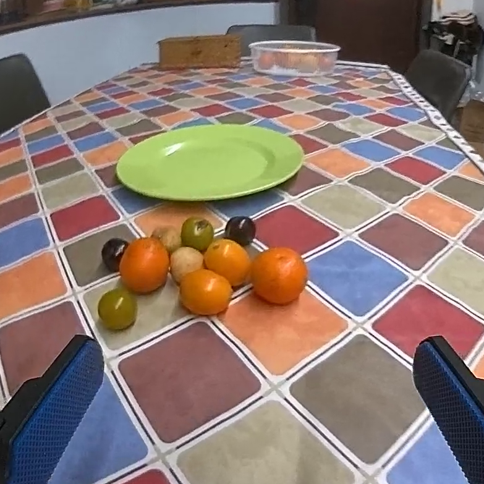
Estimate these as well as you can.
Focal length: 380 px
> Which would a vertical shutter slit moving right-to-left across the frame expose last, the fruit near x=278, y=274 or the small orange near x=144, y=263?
the small orange
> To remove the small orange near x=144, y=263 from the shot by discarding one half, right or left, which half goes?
left
